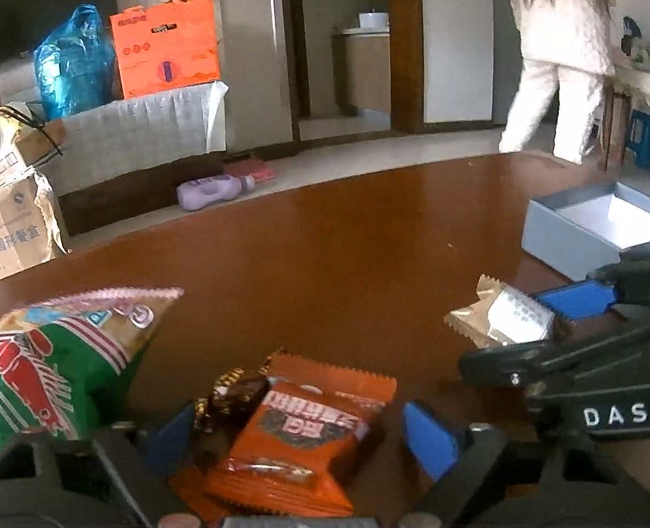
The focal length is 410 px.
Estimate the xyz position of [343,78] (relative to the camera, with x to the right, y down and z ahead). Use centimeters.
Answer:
(21.1, -186.4, 378.8)

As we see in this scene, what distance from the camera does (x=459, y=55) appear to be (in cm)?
292.1

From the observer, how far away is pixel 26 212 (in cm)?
111.9

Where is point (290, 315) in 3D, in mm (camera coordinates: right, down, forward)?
(-22, 33, 258)

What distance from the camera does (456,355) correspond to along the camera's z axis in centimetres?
22.1

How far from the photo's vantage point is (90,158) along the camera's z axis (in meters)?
1.535

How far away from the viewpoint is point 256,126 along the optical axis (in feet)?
7.705

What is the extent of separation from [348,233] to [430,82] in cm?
302.2

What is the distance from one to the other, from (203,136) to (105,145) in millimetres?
458

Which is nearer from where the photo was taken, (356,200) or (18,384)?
(18,384)

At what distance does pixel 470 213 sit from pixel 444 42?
307.9 cm

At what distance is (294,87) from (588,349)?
8.280ft

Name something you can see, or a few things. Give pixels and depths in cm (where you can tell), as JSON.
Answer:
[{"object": "green chip bag", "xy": [33, 375], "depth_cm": 12.5}, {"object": "person", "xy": [563, 42]}, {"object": "dark wrapped candy", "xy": [235, 395]}, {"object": "orange snack packet", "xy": [306, 441], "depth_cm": 13.7}]

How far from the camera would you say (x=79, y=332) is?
14.8cm

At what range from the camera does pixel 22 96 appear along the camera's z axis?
1.558 meters

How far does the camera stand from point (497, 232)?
1.166ft

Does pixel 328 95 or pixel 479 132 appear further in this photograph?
pixel 328 95

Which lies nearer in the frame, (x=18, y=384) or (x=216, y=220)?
(x=18, y=384)
